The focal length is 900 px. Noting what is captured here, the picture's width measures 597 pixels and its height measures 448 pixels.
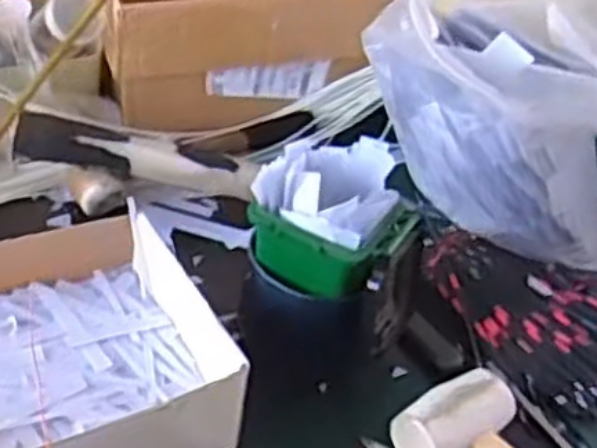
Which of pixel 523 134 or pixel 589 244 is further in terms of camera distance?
pixel 589 244

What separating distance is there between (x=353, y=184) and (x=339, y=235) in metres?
0.064

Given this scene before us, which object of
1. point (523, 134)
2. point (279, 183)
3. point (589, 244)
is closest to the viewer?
point (279, 183)

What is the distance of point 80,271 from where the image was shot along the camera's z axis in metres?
0.678

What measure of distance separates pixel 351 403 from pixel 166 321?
14.5cm

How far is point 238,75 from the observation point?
0.903 m

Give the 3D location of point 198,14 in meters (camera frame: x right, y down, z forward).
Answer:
(-0.094, -0.196, 0.831)

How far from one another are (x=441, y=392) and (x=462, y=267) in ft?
0.529

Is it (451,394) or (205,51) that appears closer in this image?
(451,394)

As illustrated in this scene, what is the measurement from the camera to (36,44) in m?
0.845

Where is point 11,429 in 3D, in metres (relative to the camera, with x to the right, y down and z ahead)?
(-0.179, 0.129, 0.550)

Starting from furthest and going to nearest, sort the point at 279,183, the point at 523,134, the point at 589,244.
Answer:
the point at 589,244, the point at 523,134, the point at 279,183

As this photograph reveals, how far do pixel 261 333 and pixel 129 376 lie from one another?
13.5cm

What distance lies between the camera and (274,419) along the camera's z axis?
2.151 feet

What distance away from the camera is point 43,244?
702 mm

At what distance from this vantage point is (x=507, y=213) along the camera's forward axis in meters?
0.769

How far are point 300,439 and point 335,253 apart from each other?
0.133 metres

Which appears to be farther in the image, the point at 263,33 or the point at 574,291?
the point at 263,33

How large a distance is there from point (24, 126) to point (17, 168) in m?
0.074

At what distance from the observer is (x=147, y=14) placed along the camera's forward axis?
2.658 feet

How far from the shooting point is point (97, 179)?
2.550 ft

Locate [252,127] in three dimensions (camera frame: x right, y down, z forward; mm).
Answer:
(-50, -101, 943)

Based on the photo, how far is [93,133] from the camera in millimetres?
758
